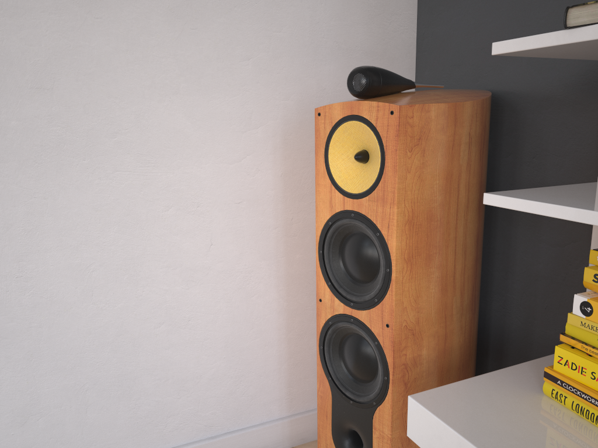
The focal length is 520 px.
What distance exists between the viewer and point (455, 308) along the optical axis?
1.14 metres

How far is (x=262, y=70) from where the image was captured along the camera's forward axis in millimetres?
1346

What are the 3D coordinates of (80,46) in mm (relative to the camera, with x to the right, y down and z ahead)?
(-490, -398, 1159)

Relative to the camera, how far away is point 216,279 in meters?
1.39

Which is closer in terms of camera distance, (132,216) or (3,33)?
(3,33)

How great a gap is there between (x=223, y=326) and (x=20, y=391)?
509mm

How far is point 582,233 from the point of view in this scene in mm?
1099

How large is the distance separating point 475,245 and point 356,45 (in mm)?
654

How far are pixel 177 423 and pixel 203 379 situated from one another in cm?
14

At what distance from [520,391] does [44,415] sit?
1.09 m

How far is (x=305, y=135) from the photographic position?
143cm

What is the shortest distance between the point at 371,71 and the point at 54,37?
696 mm

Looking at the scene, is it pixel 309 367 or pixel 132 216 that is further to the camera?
pixel 309 367

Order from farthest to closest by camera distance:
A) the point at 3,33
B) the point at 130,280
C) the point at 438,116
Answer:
the point at 130,280, the point at 3,33, the point at 438,116

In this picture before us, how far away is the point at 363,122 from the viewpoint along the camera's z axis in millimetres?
1037

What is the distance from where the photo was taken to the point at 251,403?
1.51 metres

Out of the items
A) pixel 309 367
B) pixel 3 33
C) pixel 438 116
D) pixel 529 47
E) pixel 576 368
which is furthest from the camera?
pixel 309 367

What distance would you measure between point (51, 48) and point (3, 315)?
2.01 feet

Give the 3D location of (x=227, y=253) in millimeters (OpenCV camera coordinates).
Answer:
(-193, 79, 1395)

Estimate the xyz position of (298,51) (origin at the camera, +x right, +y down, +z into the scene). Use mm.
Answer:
(-1, -459, 1378)

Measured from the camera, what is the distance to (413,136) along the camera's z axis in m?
0.99

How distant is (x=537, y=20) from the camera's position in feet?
3.76
